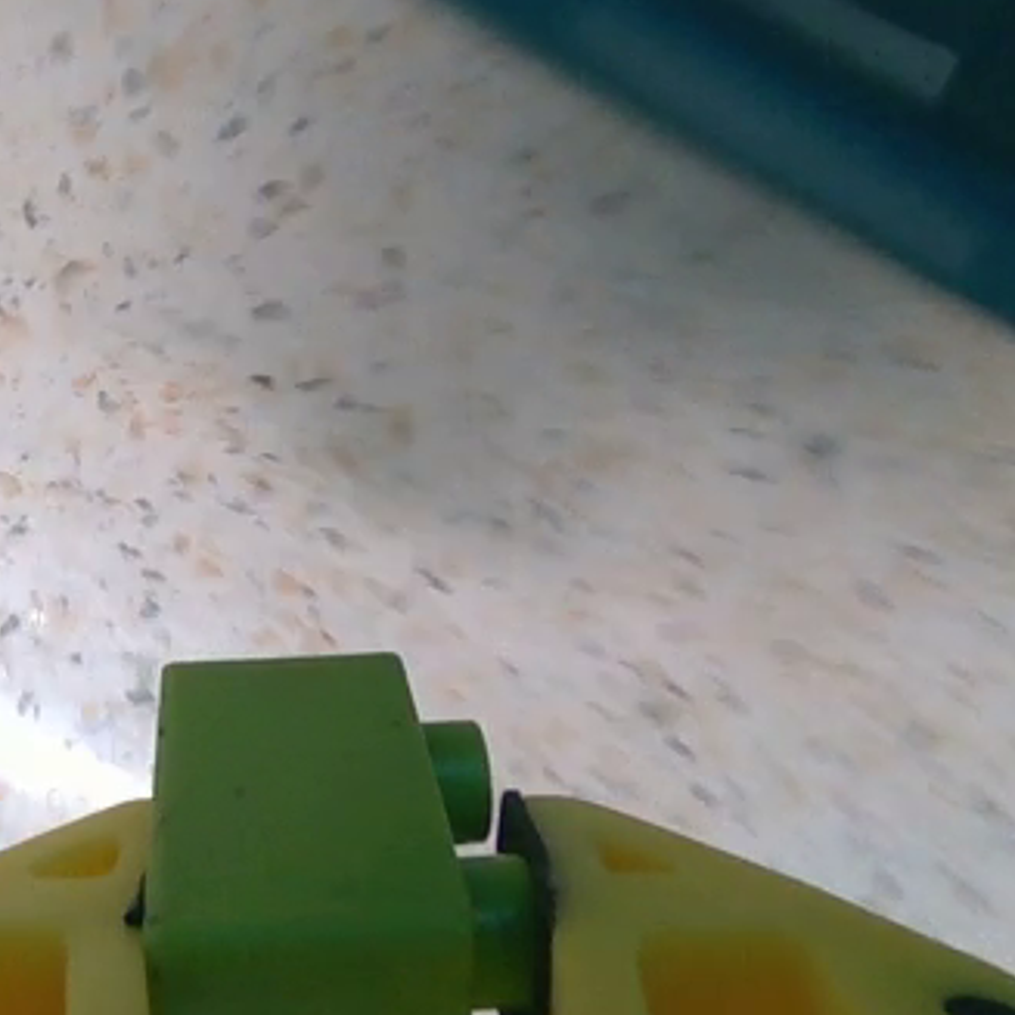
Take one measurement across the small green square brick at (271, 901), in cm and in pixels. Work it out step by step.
Actual size ≈ 1.9 cm
Edges: (147, 901), (467, 901)
Size in pixels = 467 - 147 = 320 px
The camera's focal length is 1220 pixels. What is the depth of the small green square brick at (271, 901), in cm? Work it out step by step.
Distance from the camera = focal length · actual size / size in pixels = 1220 · 1.9 / 320 = 7.2 cm
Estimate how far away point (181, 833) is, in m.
0.074
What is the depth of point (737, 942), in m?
0.068
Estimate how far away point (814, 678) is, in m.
0.152
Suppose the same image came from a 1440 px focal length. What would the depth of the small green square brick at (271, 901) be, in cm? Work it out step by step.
Distance from the camera = focal length · actual size / size in pixels = 1440 · 1.9 / 320 = 8.6 cm
